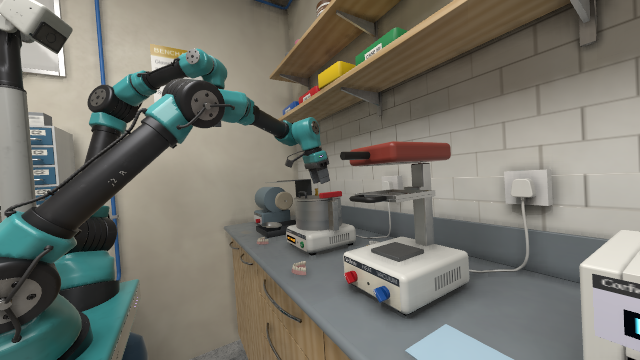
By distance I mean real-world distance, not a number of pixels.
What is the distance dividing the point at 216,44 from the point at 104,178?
1.41 metres

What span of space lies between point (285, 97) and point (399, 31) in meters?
1.19

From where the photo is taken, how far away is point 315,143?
836 mm

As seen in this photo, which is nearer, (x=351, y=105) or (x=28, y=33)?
(x=28, y=33)

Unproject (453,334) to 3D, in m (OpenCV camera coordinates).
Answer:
(0.225, 0.260, 0.397)

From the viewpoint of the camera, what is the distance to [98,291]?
684 millimetres

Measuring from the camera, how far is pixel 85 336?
488 mm

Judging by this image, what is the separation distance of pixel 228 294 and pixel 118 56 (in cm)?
152.2

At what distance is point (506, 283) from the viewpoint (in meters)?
0.56

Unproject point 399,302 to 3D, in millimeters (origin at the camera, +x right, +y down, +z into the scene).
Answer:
(152, 235, 451)

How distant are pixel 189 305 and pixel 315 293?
1251 millimetres

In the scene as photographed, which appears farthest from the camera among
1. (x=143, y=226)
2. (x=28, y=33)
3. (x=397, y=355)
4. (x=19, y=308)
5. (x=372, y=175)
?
(x=143, y=226)

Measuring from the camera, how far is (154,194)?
52.93 inches

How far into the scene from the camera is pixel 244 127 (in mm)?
1608

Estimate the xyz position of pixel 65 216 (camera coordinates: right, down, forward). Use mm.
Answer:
(-458, 66, 424)

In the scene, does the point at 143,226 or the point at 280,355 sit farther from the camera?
the point at 143,226

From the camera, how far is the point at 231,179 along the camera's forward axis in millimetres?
1559

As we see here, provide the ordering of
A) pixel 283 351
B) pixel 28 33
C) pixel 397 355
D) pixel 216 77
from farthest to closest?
1. pixel 216 77
2. pixel 283 351
3. pixel 28 33
4. pixel 397 355

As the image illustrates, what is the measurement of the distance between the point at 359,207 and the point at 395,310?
0.73m

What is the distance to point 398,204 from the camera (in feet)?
3.24

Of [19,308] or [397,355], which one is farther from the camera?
[19,308]

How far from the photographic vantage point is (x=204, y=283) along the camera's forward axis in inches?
57.76

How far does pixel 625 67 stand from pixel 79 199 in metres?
1.09
